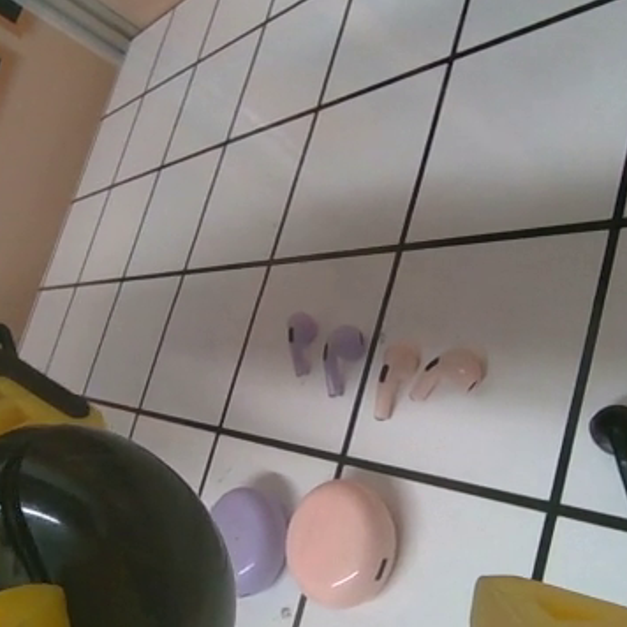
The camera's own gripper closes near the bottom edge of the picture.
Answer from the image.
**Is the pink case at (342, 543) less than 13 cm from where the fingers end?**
nope

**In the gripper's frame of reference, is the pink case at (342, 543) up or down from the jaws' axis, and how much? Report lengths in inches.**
down by 4.2 in

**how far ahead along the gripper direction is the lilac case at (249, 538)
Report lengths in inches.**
6.8 in

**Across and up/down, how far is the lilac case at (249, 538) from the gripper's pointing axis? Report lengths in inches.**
left by 0.2 in / down by 5.4 in

